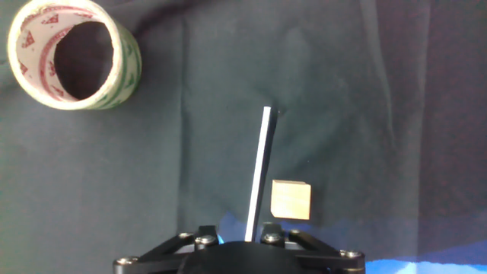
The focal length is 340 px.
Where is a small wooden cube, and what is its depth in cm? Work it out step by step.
Location: (292, 199)
Edge pixels: (271, 198), (311, 201)
Apparent size = √((311 - 271)² + (201 - 198)²) = 40 px
True size ≈ 3.4 cm
Depth = focal length × true size / apparent size = 340 × 3.4 / 40 = 28.9 cm
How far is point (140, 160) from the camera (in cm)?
32.1
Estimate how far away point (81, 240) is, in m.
0.316
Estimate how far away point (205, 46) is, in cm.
32.6
